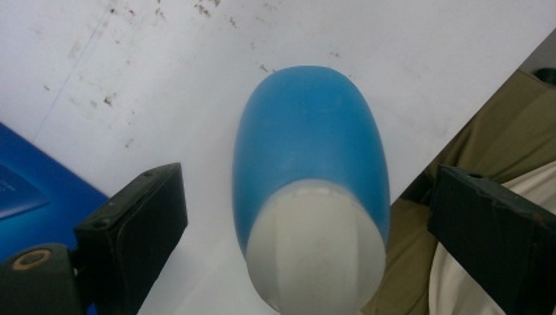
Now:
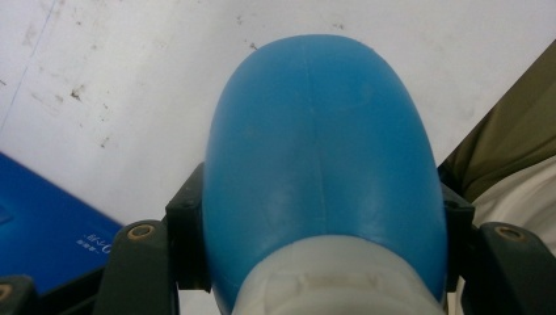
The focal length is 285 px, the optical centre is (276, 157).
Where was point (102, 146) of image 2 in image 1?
[127, 146]
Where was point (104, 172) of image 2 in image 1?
[126, 169]
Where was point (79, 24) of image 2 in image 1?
[117, 42]
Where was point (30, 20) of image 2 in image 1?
[77, 38]
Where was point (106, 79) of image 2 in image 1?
[136, 89]
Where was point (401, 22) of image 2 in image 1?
[387, 54]
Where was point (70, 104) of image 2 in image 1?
[102, 108]
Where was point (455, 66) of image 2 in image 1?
[431, 91]
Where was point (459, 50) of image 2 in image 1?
[434, 79]
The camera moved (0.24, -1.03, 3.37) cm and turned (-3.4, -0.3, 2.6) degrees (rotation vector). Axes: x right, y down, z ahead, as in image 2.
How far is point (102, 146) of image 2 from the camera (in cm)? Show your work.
Same point in image 1: (127, 146)
Lens distortion: small
With the camera's turn undone = (127, 146) rotated by (3.4, 0.3, -2.6) degrees = (128, 136)
Shift in x = 128 - 102 = 26 px
Pixels from centre = 128 - 276 = -148 px
Depth = (focal length * move right - pixels from centre * move ahead) / shift = (285 * 0.24 - (-148) * 3.37) / 26 = (68.4 - (-498.76)) / 26 = 567.16 / 26 = 21.8 cm
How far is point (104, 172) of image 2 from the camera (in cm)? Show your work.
Same point in image 1: (126, 169)
Lens distortion: small
With the camera's turn undone = (126, 169) rotated by (3.4, 0.3, -2.6) degrees = (128, 159)
Shift in x = 128 - 104 = 24 px
Pixels from centre = 128 - 276 = -148 px
Depth = (focal length * move right - pixels from centre * move ahead) / shift = (285 * 0.24 - (-148) * 3.37) / 24 = (68.4 - (-498.76)) / 24 = 567.16 / 24 = 23.6 cm
